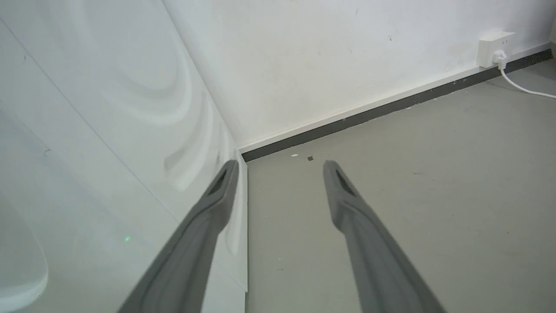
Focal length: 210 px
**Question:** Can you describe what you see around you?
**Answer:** I see a mostly bare corner of a room with a grey floor and a white wall that has a dark strip along its base. A glossy white panel with curved, wavy shapes is on the left, and a white plug with a cable is at an outlet on the upper right. Two grey gripper fingers point into the view, and there are a few small specks on the floor.

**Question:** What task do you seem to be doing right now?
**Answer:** No clear task is visible; my gripper is open and empty, facing a bare floor corner.

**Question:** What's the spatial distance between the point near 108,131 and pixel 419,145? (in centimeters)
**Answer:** 70.7

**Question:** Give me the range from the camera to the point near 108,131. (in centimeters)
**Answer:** 22.3

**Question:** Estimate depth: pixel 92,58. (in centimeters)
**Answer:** 23.2

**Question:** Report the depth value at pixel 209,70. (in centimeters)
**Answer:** 62.2

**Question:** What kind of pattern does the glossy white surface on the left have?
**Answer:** Curved, wave-like raised shapes

